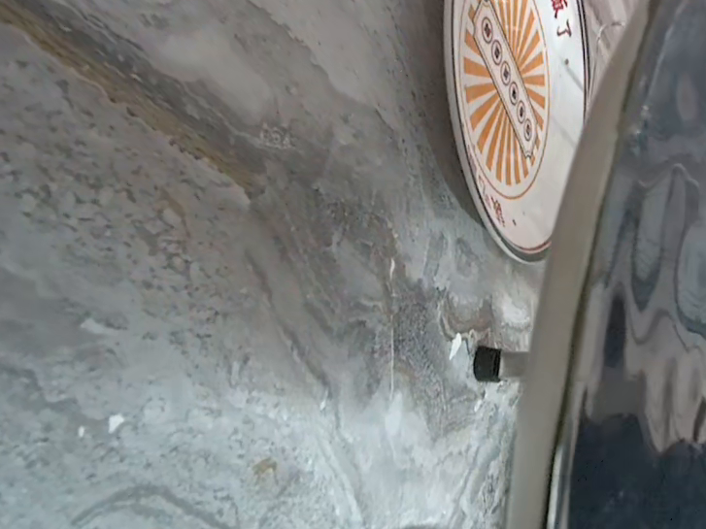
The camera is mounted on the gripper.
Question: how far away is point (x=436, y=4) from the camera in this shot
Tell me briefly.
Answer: Its depth is about 27.0 cm.

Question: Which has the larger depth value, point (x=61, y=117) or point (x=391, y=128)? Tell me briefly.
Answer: Point (x=391, y=128), I'd say.

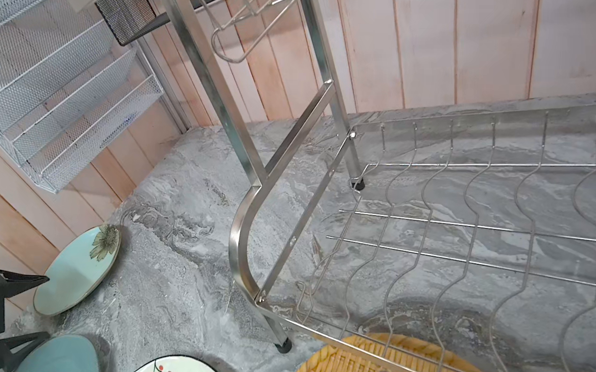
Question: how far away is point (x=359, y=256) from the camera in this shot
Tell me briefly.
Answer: Its depth is about 38.4 cm.

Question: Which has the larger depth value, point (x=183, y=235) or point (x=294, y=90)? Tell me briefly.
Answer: Point (x=294, y=90), I'd say.

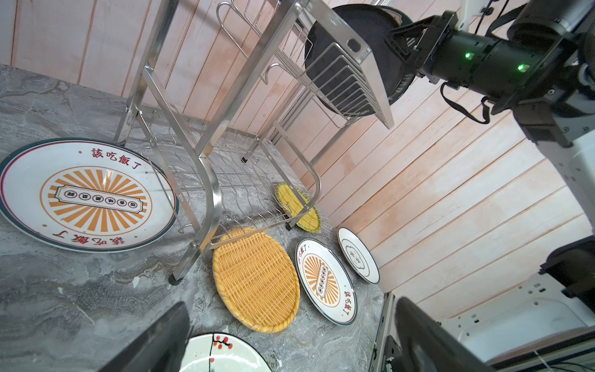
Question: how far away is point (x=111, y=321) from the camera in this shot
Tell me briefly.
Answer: Its depth is about 21.7 cm.

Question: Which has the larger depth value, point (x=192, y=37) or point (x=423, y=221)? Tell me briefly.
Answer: Point (x=423, y=221), I'd say.

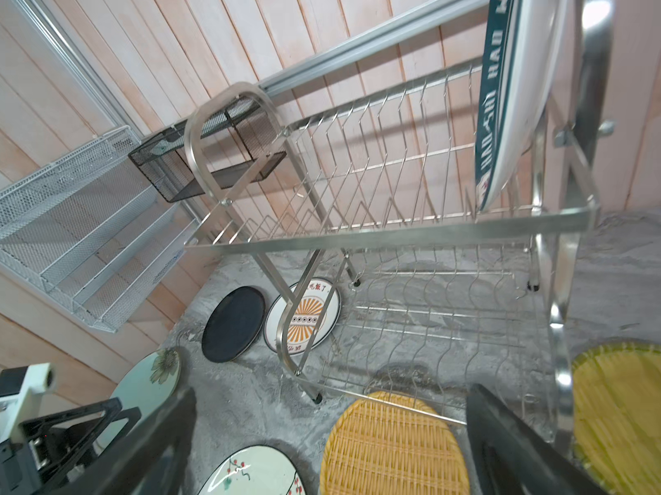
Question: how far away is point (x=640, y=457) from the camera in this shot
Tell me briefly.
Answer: Its depth is about 27.5 cm.

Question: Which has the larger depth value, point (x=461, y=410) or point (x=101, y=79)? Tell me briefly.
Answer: Point (x=101, y=79), I'd say.

